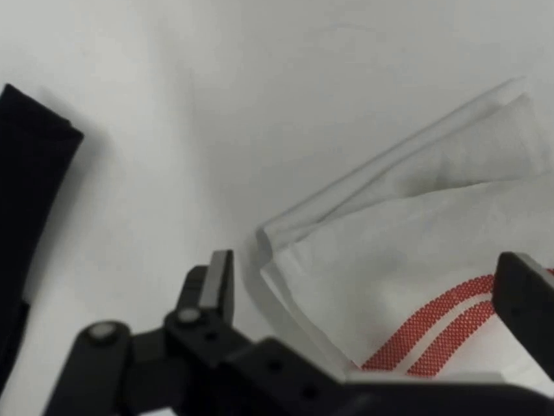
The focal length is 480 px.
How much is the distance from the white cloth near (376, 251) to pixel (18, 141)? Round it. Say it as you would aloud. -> six inches
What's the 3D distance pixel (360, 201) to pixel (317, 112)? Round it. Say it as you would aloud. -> two inches
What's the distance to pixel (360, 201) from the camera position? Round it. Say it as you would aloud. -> nine inches
